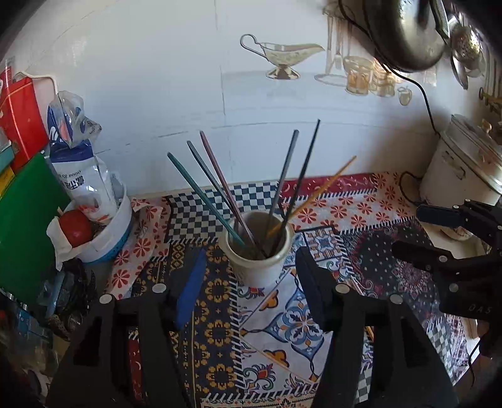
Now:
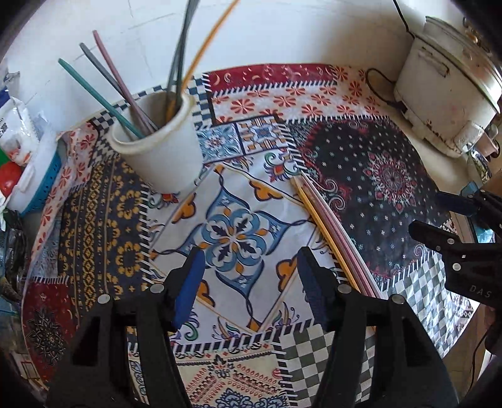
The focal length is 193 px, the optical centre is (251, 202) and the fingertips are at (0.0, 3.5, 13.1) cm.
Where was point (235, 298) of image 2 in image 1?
[303, 361]
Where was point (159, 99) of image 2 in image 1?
[261, 218]
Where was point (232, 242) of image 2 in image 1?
[304, 326]
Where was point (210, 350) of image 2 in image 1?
[280, 395]
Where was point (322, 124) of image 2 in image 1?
[365, 233]
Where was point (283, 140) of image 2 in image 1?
[339, 250]
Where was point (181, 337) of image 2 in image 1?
[260, 388]
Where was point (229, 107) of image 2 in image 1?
[297, 215]
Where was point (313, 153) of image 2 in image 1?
[358, 261]
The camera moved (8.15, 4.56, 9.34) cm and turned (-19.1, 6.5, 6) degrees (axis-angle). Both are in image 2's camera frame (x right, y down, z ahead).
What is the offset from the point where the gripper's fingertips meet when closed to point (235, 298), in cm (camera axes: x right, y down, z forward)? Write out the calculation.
Same point in image 1: (303, 361)
Lens distortion: too large to triangulate
Depth ≈ 17.1 cm
Right of the camera ≈ -1.6 cm
Down from the camera ≈ 9.4 cm
From the fingertips = (right, down, depth) − fingertips = (-1.6, 9.4, 17.1) − (0.0, 3.5, 13.1) = (-1.6, 5.9, 4.0) cm
Between the fingers? no
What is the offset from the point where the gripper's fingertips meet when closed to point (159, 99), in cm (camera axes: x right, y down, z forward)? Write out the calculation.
Same point in image 1: (261, 218)
Lens distortion: too large to triangulate
Depth ≈ 17.5 cm
Right of the camera ≈ -10.2 cm
Down from the camera ≈ -11.5 cm
From the fingertips = (right, down, depth) − fingertips = (-10.2, -11.5, 17.5) − (0.0, 3.5, 13.1) = (-10.2, -15.0, 4.4) cm
Between the fingers? no
